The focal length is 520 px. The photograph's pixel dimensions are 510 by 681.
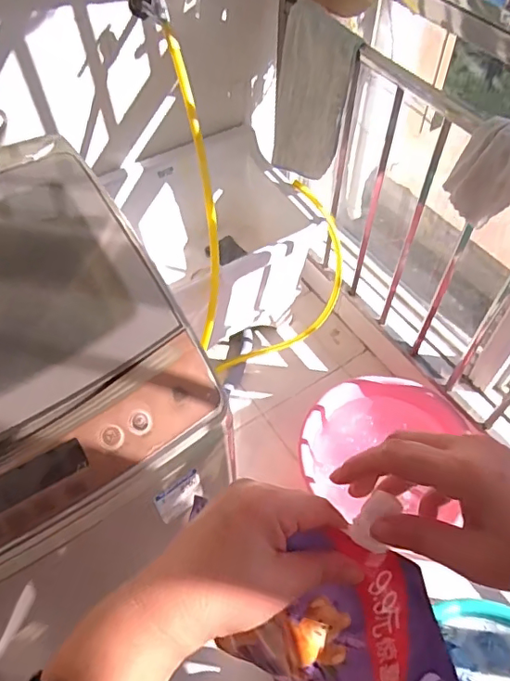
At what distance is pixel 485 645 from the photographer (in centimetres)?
106.7

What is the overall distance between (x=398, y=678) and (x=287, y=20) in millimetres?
1266

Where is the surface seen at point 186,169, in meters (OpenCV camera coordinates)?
(-0.187, -0.469, 1.431)

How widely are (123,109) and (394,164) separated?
1.097 meters

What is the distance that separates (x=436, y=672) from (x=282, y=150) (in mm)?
1286

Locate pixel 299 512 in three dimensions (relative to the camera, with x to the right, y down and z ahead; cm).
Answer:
(2.5, 9.5, 28.7)

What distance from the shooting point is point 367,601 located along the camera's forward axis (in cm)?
31.8

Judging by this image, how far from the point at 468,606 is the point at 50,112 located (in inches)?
55.50

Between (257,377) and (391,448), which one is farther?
(257,377)

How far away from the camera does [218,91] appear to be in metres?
1.367

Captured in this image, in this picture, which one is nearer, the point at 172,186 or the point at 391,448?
the point at 391,448

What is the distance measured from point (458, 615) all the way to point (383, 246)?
3.891 ft

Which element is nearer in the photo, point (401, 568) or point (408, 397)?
point (401, 568)

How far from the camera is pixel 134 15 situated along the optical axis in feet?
3.680

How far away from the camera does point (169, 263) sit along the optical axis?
5.186 ft

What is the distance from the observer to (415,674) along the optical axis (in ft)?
1.090

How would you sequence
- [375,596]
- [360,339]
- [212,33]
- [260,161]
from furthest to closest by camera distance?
[360,339], [260,161], [212,33], [375,596]

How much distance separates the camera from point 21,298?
593 mm

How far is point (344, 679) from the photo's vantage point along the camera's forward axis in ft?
1.049

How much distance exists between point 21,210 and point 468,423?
1131 millimetres

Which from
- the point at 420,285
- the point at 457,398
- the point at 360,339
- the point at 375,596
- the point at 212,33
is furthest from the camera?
the point at 420,285

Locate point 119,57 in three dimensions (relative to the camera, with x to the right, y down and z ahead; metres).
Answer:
(-0.305, -0.635, 1.173)

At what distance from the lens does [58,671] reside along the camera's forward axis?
0.252m
